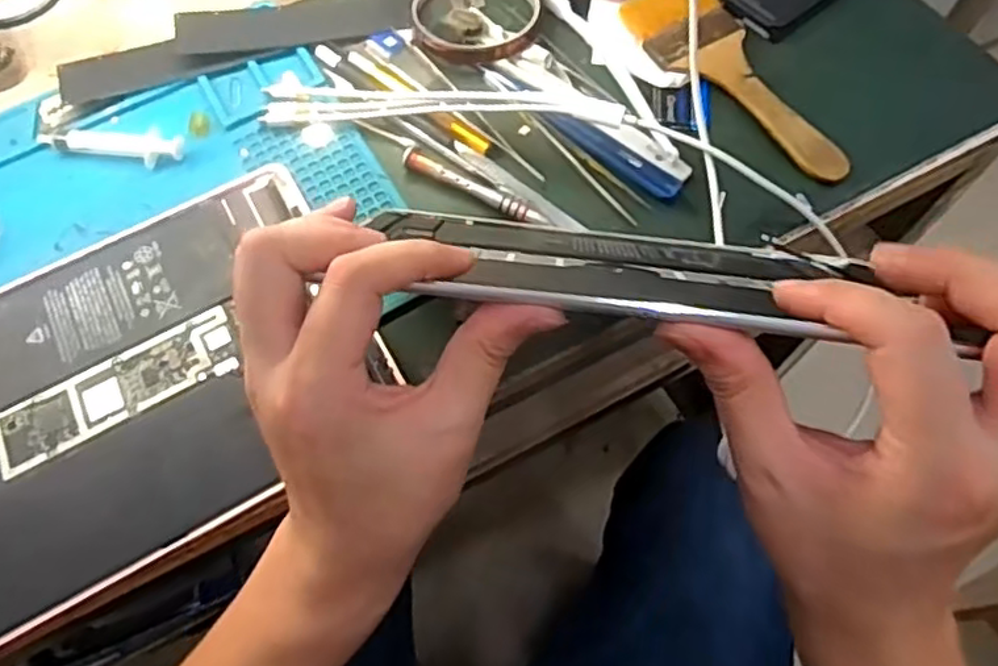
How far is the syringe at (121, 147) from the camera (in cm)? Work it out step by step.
Endpoints: (40, 141), (184, 146)
Physical span: about 8.8 cm
Apparent span = sqrt((184 - 40)^2 + (146 - 141)^2) = 144 px
Focal length: about 770 px
Depth = focal length * physical span / apparent span = 770 * 8.8 / 144 = 47.1 cm
